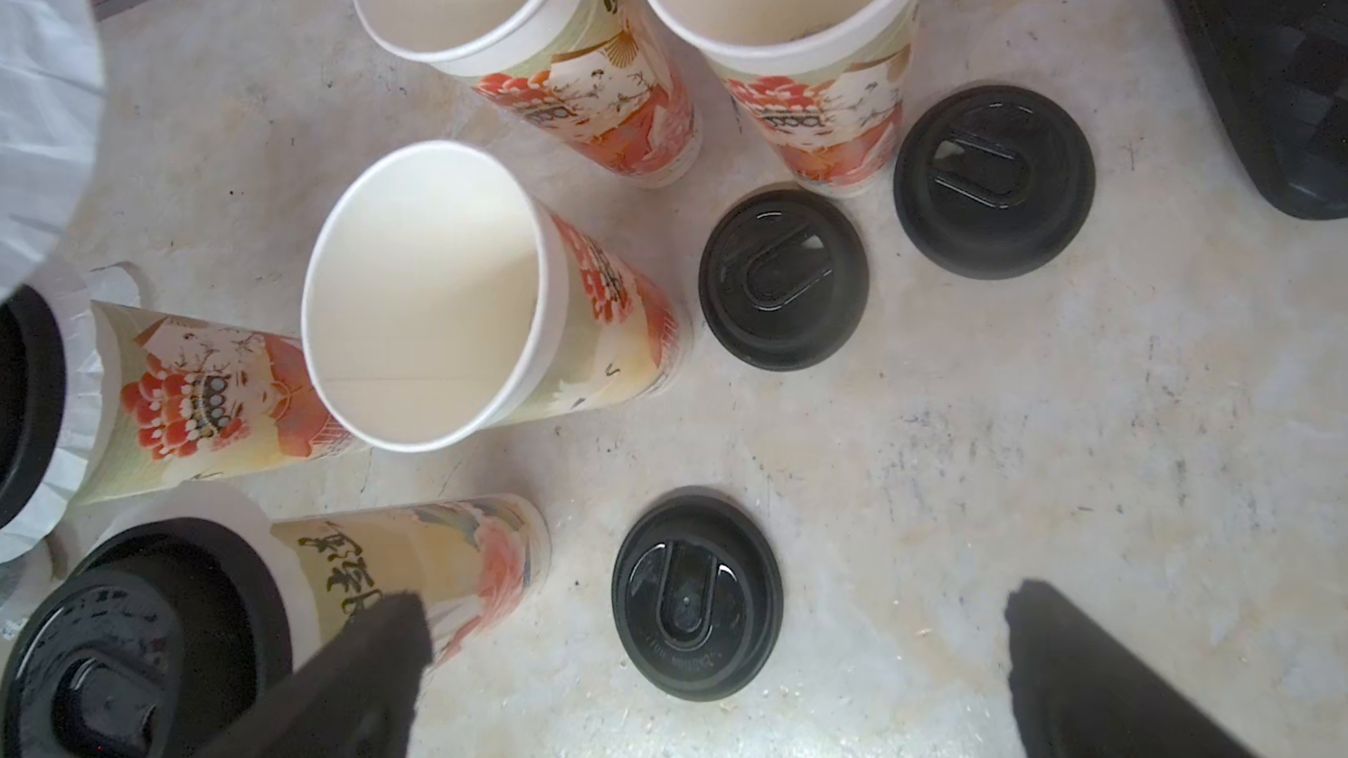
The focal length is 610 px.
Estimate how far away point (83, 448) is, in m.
0.223
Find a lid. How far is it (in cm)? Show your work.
Location: (995, 163)
Edges: (994, 86), (994, 278)
Apparent size = 278 - 86 = 192 px
True size ≈ 8.7 cm
Distance = focal length * true size / apparent size = 610 * 8.7 / 192 = 27.6 cm
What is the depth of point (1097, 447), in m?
0.274
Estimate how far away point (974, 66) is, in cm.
31.4
